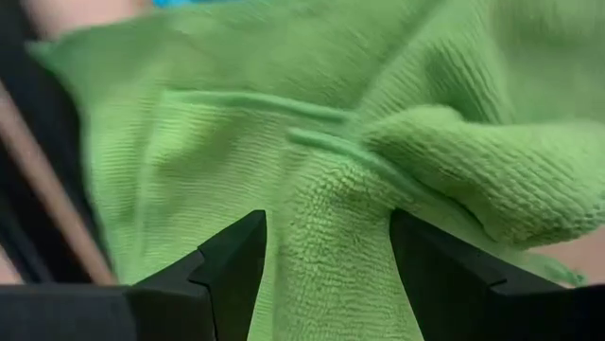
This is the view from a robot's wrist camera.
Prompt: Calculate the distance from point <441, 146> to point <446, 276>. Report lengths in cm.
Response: ~3.8 cm

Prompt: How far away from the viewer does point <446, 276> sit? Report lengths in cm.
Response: ~7.3 cm

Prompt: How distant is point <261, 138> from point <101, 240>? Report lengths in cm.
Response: ~12.3 cm

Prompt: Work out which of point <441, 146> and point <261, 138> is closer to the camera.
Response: Point <441, 146>

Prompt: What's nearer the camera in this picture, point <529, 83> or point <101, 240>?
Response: Point <529, 83>

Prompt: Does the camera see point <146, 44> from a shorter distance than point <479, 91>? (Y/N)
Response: N

